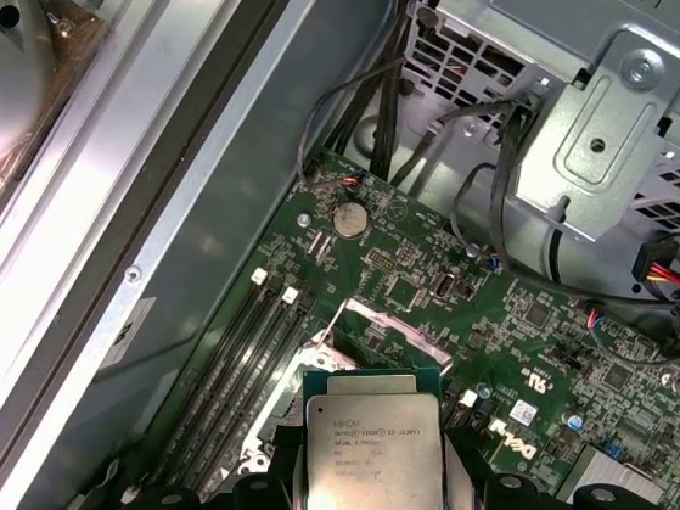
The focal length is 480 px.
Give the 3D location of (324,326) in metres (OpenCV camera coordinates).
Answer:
(-0.009, 0.042, 0.284)

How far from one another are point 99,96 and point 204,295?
0.166 metres

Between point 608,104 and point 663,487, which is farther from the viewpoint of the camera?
point 663,487

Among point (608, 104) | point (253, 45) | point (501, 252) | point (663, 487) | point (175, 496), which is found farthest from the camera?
point (663, 487)

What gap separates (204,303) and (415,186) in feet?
0.468

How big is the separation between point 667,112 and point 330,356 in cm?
20.2

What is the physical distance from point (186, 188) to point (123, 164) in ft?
0.660

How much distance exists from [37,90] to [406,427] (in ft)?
0.989

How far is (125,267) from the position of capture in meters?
0.139

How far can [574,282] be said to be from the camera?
0.956 ft

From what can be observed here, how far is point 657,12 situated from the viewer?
199mm

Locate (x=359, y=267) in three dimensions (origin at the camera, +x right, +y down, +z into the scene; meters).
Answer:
(0.012, 0.007, 0.285)

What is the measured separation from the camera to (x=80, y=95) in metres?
0.313

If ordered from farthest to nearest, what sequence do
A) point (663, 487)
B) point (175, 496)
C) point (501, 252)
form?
point (663, 487) > point (501, 252) > point (175, 496)

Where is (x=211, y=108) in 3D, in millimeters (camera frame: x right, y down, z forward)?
(-37, -42, 139)

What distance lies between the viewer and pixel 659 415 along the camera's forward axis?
0.275 meters

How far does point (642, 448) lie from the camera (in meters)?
0.275

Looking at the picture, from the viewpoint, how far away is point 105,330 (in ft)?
0.458

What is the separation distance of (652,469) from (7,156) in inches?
17.29

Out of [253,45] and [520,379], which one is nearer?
[253,45]

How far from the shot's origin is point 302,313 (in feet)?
0.919

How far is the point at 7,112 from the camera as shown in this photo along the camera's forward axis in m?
0.291
